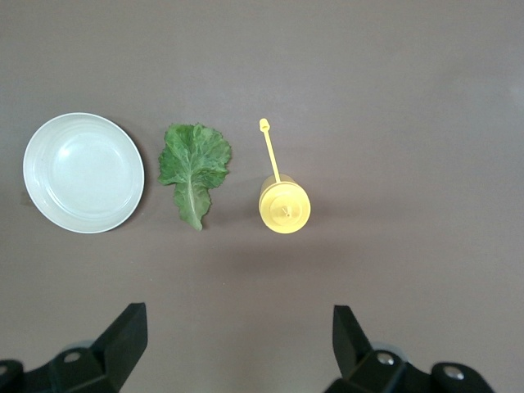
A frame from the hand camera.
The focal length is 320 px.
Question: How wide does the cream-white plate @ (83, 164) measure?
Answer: Roughly 19.5 centimetres.

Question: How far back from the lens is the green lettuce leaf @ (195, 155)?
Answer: It's 52.0 centimetres away.

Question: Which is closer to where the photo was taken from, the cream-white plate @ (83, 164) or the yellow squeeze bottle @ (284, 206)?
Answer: The yellow squeeze bottle, I think.

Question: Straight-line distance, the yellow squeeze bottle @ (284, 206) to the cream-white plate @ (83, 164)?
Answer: Around 37.2 centimetres.

